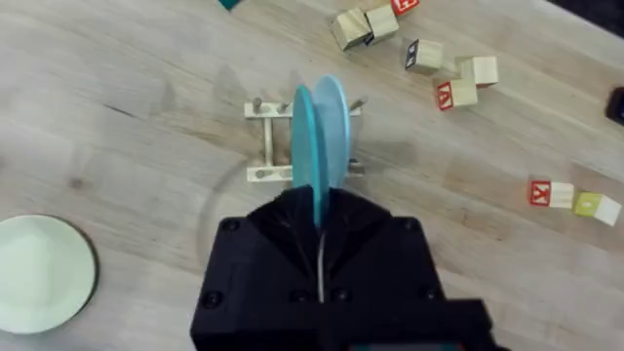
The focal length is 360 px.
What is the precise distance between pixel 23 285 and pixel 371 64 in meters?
0.428

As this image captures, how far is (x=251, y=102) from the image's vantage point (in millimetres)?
383

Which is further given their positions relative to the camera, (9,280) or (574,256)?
(574,256)

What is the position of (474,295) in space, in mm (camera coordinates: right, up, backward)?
(192, -153, -432)

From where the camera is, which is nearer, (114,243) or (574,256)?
(114,243)

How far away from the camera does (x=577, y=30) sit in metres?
0.459

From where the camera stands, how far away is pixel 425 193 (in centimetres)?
42.2

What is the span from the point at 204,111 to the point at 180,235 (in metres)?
0.134

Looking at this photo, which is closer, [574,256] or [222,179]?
[222,179]

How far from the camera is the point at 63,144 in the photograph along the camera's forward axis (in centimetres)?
35.8

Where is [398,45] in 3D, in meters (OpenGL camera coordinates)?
(0.096, 0.147, -0.418)

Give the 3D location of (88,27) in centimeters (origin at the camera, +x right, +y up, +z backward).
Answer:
(-23.3, 14.6, -36.3)

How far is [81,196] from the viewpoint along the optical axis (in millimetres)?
360

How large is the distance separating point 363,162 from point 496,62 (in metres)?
0.189

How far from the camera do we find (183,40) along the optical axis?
37.9 cm

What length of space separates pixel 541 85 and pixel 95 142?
1.716ft

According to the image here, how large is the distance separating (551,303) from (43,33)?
65.4cm

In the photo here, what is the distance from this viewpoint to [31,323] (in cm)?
34.6

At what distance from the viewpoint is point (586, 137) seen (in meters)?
0.459

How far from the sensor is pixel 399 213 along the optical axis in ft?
1.370

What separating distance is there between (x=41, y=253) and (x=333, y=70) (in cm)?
35.6
